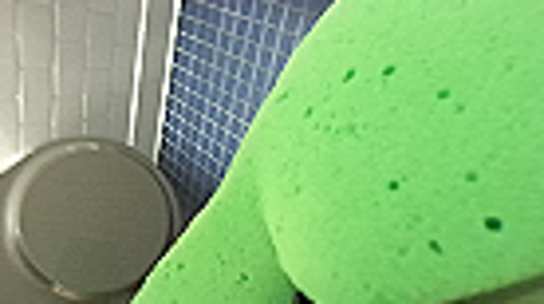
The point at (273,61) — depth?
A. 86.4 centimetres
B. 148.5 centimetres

A

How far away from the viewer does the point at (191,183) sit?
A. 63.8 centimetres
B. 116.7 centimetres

B

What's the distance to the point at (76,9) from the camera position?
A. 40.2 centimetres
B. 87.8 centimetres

B

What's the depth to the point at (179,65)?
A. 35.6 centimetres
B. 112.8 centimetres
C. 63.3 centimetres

B

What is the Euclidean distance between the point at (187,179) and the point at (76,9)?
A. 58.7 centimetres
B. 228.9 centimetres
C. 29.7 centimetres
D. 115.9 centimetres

A

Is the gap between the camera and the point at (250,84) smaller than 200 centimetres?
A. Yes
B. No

A

